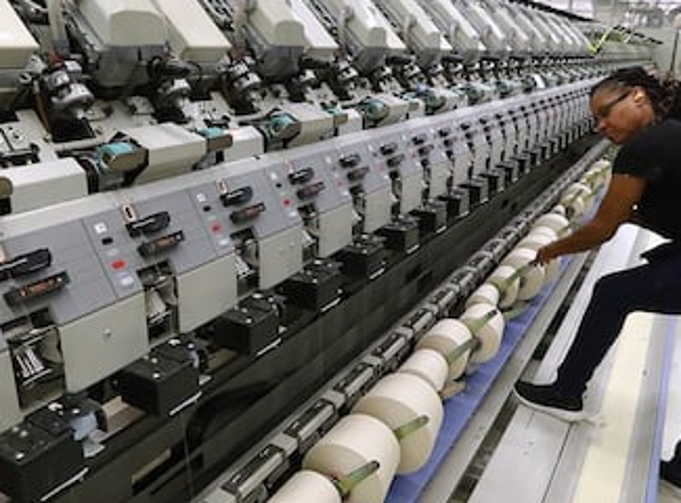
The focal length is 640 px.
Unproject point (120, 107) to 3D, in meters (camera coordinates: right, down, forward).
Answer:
(-0.78, -0.51, 2.19)

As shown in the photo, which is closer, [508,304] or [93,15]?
[93,15]

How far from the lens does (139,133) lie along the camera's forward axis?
1.99m

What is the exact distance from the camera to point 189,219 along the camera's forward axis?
81.6 inches

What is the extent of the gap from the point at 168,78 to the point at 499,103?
3.87m

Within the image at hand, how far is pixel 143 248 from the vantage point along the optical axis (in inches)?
72.9

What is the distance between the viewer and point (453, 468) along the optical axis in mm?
2653

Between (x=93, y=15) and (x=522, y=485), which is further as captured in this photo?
(x=522, y=485)

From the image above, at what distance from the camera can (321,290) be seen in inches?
94.9

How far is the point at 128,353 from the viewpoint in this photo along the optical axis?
1.77 m

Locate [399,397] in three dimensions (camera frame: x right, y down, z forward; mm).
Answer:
(199, 524, 2367)

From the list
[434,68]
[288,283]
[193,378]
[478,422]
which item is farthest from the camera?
[434,68]

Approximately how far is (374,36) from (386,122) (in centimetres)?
45

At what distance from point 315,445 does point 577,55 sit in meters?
9.51

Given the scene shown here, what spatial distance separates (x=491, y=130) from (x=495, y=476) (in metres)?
2.96

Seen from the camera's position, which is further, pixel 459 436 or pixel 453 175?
pixel 453 175

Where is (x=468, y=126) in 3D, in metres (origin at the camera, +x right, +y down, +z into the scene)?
(0.84, -0.84, 4.55)

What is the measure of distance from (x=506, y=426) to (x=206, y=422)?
5.10 ft

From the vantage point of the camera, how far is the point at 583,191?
5930 millimetres

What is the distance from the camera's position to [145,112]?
7.38 ft

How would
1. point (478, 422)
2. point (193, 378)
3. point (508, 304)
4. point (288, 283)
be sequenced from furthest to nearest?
point (508, 304) > point (478, 422) > point (288, 283) > point (193, 378)

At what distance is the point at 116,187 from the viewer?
190cm

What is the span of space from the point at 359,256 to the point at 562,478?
1.18 metres
